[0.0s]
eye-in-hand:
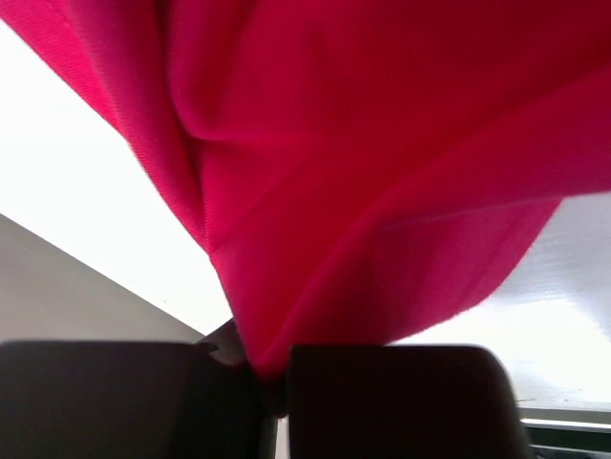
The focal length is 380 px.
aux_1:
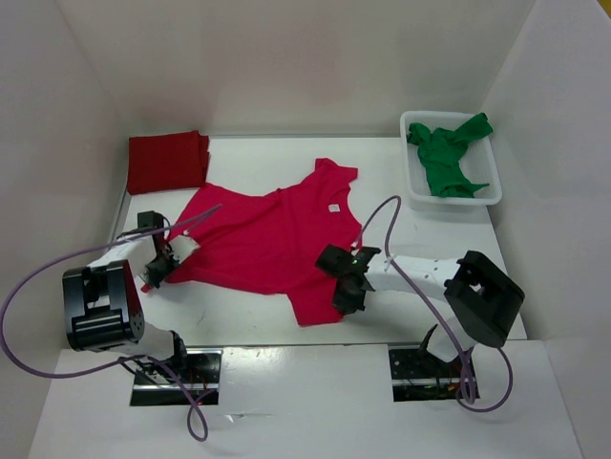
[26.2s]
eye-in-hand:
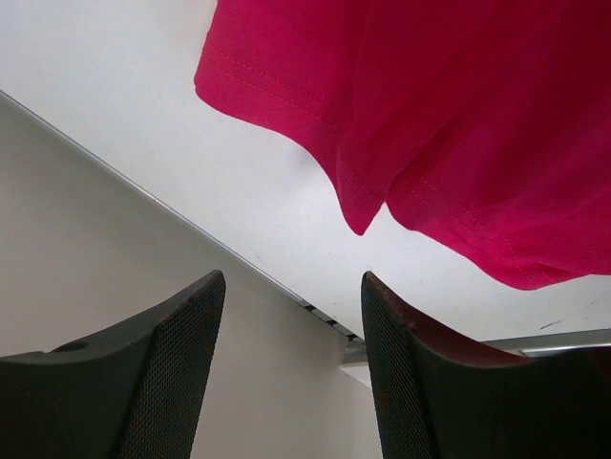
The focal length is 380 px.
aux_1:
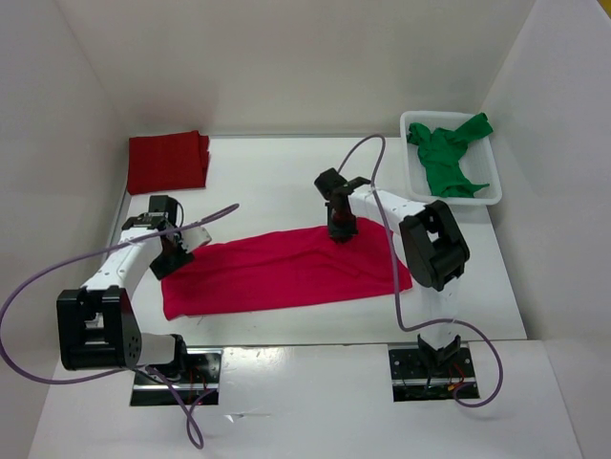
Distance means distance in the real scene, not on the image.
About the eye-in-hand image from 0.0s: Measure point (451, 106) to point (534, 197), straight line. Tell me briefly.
Straight-line distance, point (451, 106) to point (534, 197): 1.2 inches.
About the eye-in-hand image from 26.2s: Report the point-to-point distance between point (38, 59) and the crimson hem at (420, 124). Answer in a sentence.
The vector from point (38, 59) to the crimson hem at (420, 124) has a length of 8.2 inches.
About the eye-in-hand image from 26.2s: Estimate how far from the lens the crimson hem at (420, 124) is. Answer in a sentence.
The z-distance from the camera to the crimson hem at (420, 124) is 5.1 inches.
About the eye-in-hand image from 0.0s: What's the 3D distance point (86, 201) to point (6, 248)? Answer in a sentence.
From point (86, 201) to point (6, 248) it is 4.5 inches.
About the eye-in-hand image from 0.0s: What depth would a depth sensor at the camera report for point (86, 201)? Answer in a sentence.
The z-distance from the camera to point (86, 201) is 5.9 inches.
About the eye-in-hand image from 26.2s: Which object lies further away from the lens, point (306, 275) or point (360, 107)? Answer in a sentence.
Of point (306, 275) and point (360, 107), the one sitting further away is point (306, 275).
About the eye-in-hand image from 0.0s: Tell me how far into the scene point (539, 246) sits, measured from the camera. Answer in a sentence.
Measured from the camera, point (539, 246) is 4.2 inches away.
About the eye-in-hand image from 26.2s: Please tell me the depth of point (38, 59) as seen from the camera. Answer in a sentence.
By my estimate, point (38, 59) is 8.0 inches from the camera.
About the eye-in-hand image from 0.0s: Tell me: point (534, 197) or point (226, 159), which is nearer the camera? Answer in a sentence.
When point (534, 197) and point (226, 159) are compared by distance to the camera, the closer is point (534, 197).
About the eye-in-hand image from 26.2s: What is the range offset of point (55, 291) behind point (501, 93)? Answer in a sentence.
Subtracting the depth of point (501, 93) from that of point (55, 291) gives 6.1 inches.
